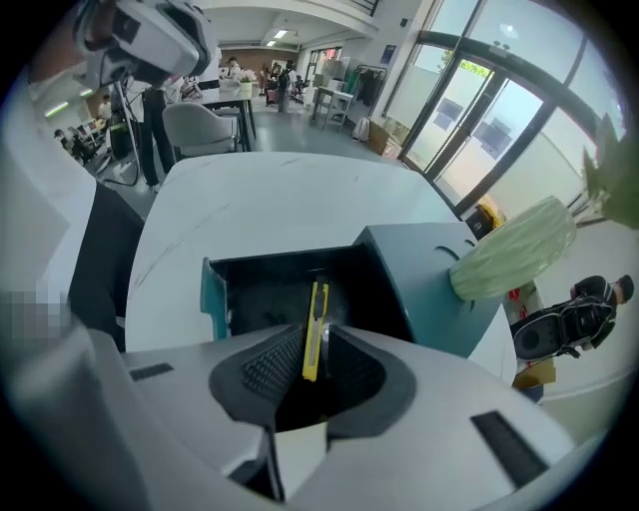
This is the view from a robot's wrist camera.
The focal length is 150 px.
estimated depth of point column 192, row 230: 16 cm
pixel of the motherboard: Not in frame
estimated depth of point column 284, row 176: 25 cm
